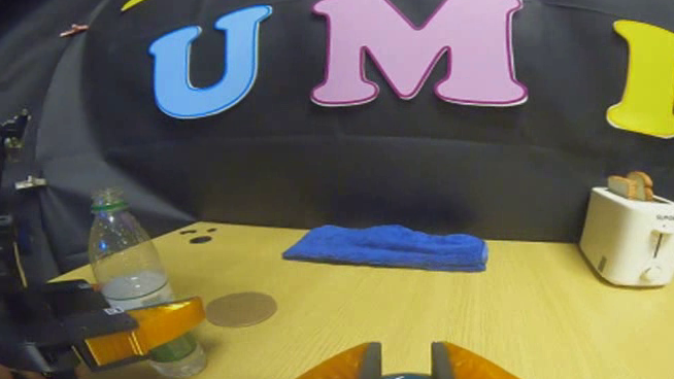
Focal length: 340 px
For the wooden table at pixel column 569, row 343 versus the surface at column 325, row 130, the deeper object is the surface at column 325, row 130.
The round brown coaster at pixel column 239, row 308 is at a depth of 43.5 cm.
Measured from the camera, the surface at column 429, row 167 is 59.7 cm away.
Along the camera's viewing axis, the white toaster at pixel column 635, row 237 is 32.8 cm out.
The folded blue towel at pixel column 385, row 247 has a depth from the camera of 59.3 cm.
